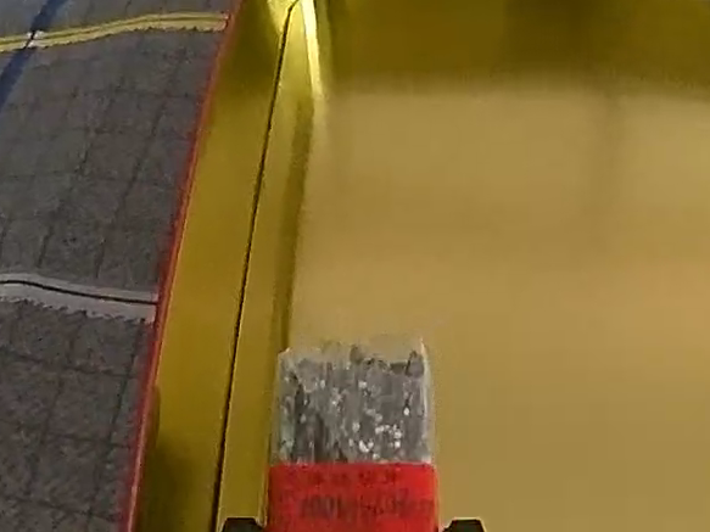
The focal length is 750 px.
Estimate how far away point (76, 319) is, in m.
0.179
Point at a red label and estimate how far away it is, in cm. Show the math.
Location: (337, 520)
Opposite edges: (268, 519), (435, 519)
Size in pixels = 435 - 268 = 167 px
Physical size ≈ 2.6 cm
Depth = focal length × physical size / size in pixels = 750 × 2.6 / 167 = 11.7 cm
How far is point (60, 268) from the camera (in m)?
0.187
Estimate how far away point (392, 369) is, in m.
0.124
